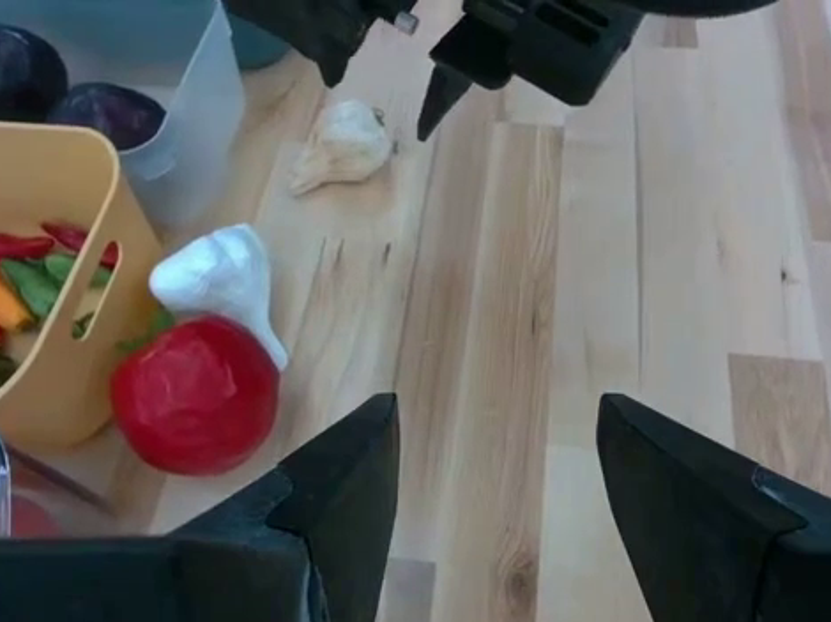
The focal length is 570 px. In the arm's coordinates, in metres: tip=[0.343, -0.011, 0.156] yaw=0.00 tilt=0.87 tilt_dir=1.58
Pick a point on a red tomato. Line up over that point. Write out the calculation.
Red tomato: at (195, 387)
Spot straight below the gripper: (476, 551)
Error right in the image ~ -0.110 m
Error up in the image ~ 0.053 m
Image right, in the arm's axes = (cos(yaw), sin(yaw)) = (cos(0.00), sin(0.00)) = (1.000, 0.000)
Image up, in the arm's axes = (-sin(yaw), cos(yaw)) = (0.000, 1.000)
Move = error right * image right + error up * image up = -0.110 * (1.000, 0.000) + 0.053 * (0.000, 1.000) = (-0.110, 0.053) m
New position = tip + move = (0.343, -0.011) + (-0.110, 0.053) = (0.233, 0.042) m
Distance to move = sqrt((-0.110)**2 + 0.053**2) = 0.122 m
Lined up before the move (within 0.02 m)? 0.122 >= 0.02, so no
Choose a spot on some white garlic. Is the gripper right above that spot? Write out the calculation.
White garlic: at (347, 151)
Spot straight below the gripper: (476, 551)
Error right in the image ~ -0.066 m
Error up in the image ~ 0.204 m
Image right, in the arm's axes = (cos(yaw), sin(yaw)) = (cos(0.00), sin(0.00)) = (1.000, 0.000)
Image up, in the arm's axes = (-sin(yaw), cos(yaw)) = (0.000, 1.000)
Move = error right * image right + error up * image up = -0.066 * (1.000, 0.000) + 0.204 * (0.000, 1.000) = (-0.066, 0.204) m
New position = tip + move = (0.343, -0.011) + (-0.066, 0.204) = (0.277, 0.193) m
Distance to move = sqrt((-0.066)**2 + 0.204**2) = 0.214 m
Lined up (within 0.02 m)? 0.214 >= 0.02, so no
